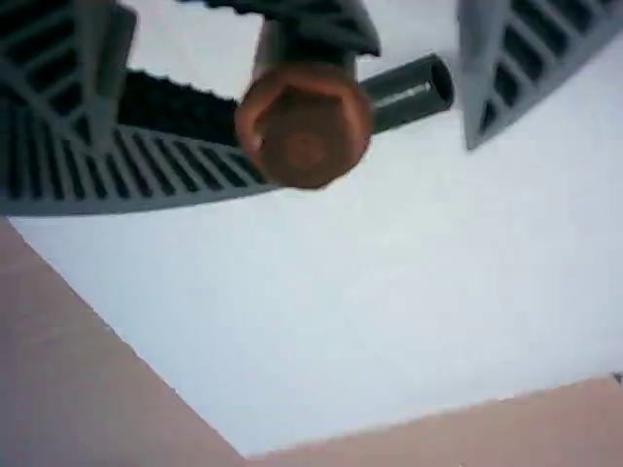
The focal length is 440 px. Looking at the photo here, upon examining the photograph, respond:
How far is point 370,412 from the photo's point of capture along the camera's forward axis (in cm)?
27.5

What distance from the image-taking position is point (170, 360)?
0.254 meters

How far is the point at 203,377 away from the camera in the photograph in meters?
0.254

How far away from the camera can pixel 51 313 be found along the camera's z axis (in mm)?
257

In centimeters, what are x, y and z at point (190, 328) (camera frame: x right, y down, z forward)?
(-6.7, 6.1, 26.8)

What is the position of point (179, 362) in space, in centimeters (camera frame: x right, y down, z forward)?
(-7.0, 7.7, 25.5)

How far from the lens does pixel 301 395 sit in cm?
26.7

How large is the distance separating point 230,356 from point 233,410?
31mm

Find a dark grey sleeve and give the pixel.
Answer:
(409,88)

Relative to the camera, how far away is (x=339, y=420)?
26.5cm

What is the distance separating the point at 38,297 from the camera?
0.256 meters

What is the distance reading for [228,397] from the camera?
0.252 metres
